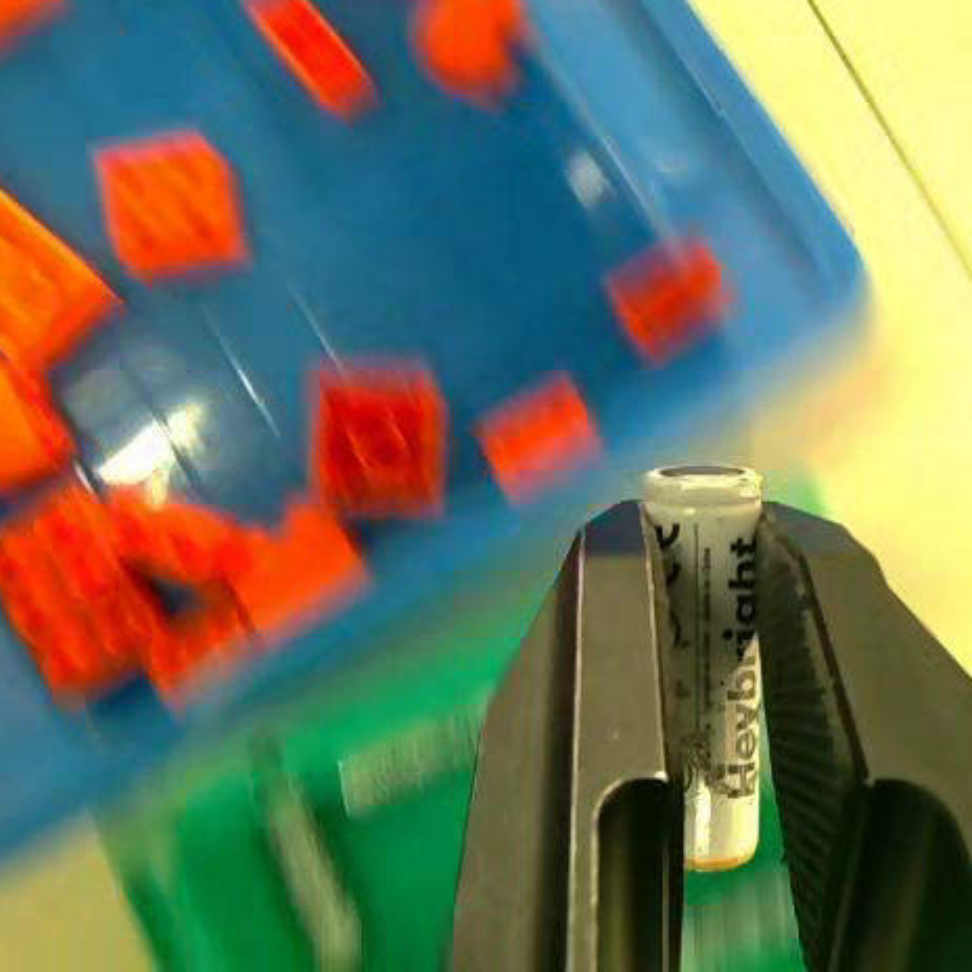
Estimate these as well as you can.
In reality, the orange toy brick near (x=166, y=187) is 1.4 inches wide.
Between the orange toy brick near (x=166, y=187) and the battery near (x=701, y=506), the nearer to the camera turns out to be the battery.
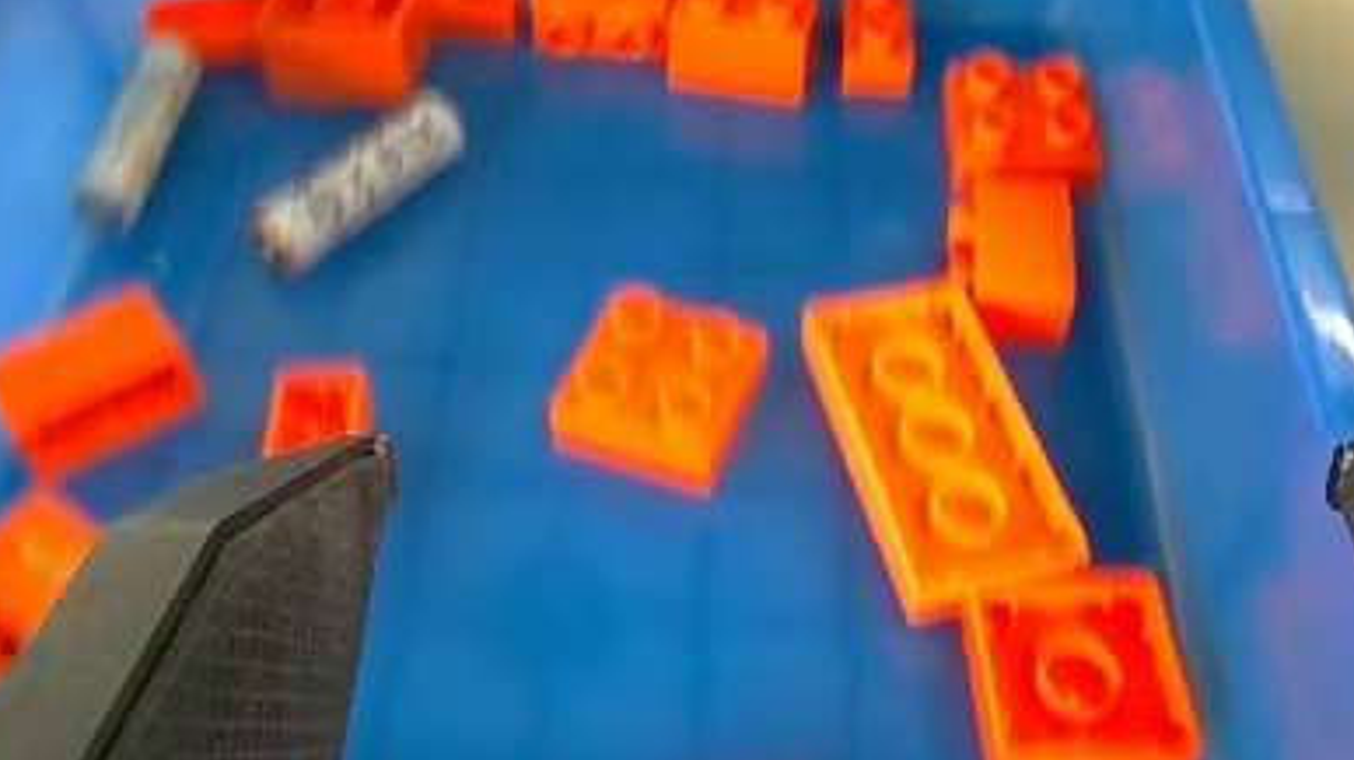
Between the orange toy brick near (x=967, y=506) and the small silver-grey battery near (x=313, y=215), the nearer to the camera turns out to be the orange toy brick.
